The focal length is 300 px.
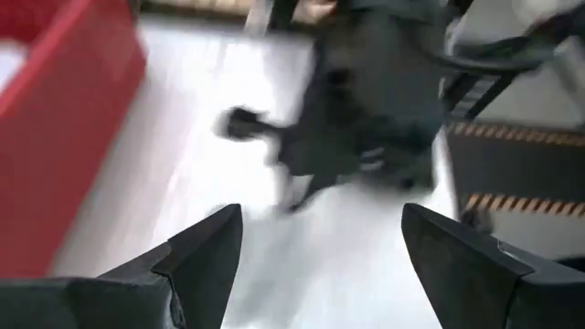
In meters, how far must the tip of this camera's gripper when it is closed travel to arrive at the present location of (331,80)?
0.166

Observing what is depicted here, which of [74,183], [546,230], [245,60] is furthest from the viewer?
[546,230]

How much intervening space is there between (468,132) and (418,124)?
1493 mm

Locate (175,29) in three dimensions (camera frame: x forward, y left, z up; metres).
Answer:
(0.707, 0.287, 0.331)

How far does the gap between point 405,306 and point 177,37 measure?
73.0 centimetres

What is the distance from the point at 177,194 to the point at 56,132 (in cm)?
19.3

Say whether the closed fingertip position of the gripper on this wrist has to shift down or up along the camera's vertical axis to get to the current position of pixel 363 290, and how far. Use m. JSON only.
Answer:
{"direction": "down", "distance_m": 0.176}

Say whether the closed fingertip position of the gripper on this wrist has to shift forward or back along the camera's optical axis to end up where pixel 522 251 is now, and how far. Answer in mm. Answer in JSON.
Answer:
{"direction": "back", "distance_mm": 40}

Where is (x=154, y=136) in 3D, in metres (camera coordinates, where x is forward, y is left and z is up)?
(0.558, 0.266, 0.058)

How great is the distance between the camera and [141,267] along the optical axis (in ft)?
0.206

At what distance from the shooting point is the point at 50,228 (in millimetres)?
396

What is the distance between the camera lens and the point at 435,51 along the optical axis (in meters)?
0.197

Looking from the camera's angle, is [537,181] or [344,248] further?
[537,181]

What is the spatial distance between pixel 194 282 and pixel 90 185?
50.9cm

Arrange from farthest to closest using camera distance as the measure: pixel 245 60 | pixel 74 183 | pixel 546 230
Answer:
pixel 546 230 → pixel 245 60 → pixel 74 183

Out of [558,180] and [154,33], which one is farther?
[558,180]

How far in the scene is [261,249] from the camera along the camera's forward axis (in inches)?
18.91

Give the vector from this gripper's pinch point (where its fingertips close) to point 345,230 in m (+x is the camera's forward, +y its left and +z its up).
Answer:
(0.404, -0.076, -0.091)

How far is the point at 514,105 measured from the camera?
1895 mm

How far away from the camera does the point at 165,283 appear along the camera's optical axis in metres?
0.057

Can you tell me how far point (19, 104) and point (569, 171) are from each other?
7.509ft

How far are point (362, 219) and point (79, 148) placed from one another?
18.17 inches

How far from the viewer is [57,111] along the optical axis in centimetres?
36.6

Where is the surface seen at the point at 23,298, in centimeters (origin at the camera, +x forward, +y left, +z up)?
(3.6, 3.3, -1.6)

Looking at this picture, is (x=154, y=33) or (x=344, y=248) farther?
(x=154, y=33)

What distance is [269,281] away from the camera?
45.7 centimetres

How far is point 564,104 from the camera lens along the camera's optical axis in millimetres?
1933
